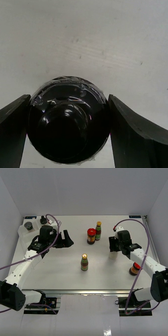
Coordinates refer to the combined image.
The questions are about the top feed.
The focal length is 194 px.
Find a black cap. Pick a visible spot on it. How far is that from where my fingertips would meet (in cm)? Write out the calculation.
Where the fingertips would meet: pixel (69, 100), depth ≈ 14.9 cm
Black cap: pixel (68, 120), depth ≈ 10.8 cm
Ahead = object depth − fingertip depth = 10.8 − 14.9 = -4.1 cm
Right of the fingertips ≈ 0.1 cm
Down from the fingertips ≈ 0.7 cm
Distance = √(ahead² + right² + down²) = √((-4.1)² + 0.1² + 0.7²) = 4.2 cm
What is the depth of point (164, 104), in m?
0.263
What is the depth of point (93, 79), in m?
0.260
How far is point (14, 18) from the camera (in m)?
0.254
